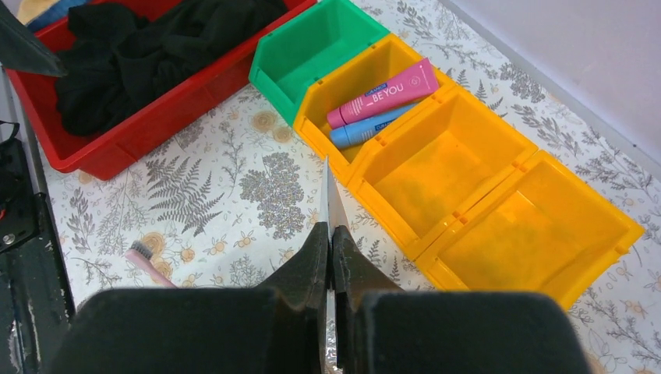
(1) Compute the norm of the vector from the surface at [321, 116] to the surface at [293, 163]. Report lengths in m. Roughly is fine.
Solution: Roughly 0.08 meters.
(2) distance from the surface at [590, 227] to the surface at [195, 333] in m? Roughly is fine.
Solution: Roughly 0.44 meters.
(3) Depth check: which is nearer the camera, the surface at [590, 227] or the surface at [195, 333]?
Solution: The surface at [195, 333].
(4) How far is the surface at [293, 163] from me, looking through this camera in m? Roughly is fine.
Solution: Roughly 0.48 meters.
(5) Of the two, the surface at [249, 68] and the surface at [427, 177], which one is farther back?
Solution: The surface at [249, 68].
(6) How far away from the viewer does the surface at [288, 227] sit in m? Roughly is fine.
Solution: Roughly 0.44 meters.
(7) Is the gap between the camera and the surface at [321, 116] smaller than 0.3 meters? Return a boolean.
Solution: False
